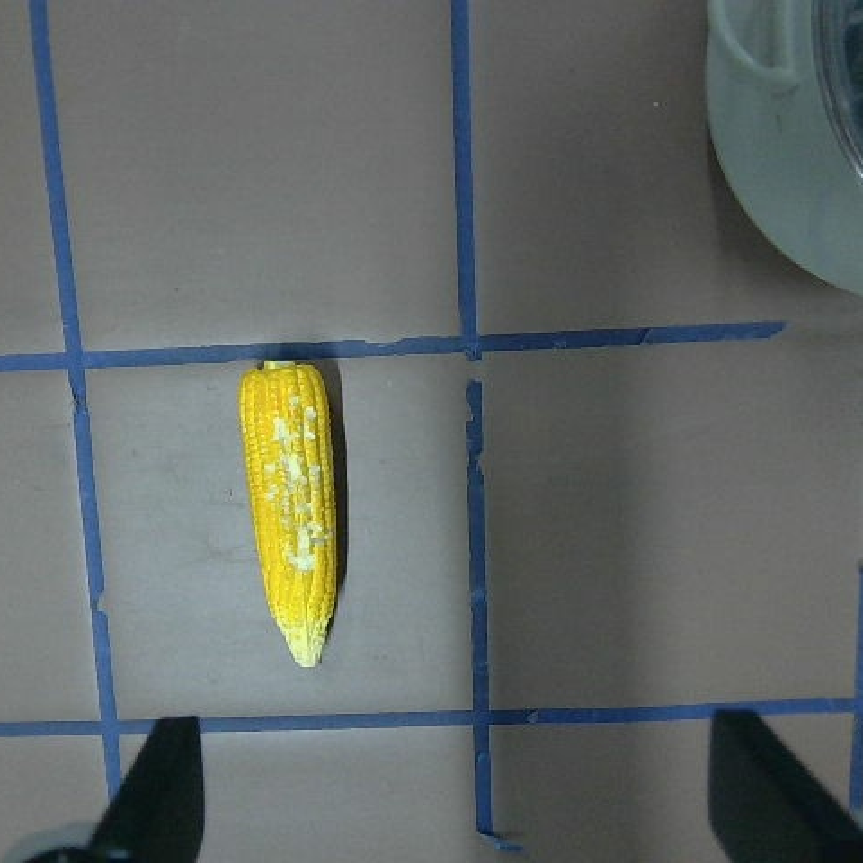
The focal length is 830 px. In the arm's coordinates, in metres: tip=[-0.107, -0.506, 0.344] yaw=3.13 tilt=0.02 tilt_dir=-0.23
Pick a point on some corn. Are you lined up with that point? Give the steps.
Corn: at (284, 423)
Going straight down, the gripper lands at: (419, 467)
Offset right in the picture ~ -0.073 m
Offset up in the picture ~ 0.033 m
Picture right, in the arm's axes = (cos(yaw), sin(yaw)) = (cos(3.13), sin(3.13)) = (-1.000, 0.012)
Picture up, in the arm's axes = (-sin(yaw), cos(yaw)) = (-0.012, -1.000)
Move = offset right * picture right + offset up * picture up = -0.073 * (-1.000, 0.012) + 0.033 * (-0.012, -1.000) = (0.073, -0.034) m
Goal = tip + move = (-0.107, -0.506) + (0.073, -0.034) = (-0.034, -0.540) m
Length of the move = sqrt(0.073**2 + (-0.034)**2) = 0.081 m
Lined up (within 0.02 m)? 0.081 >= 0.02, so no
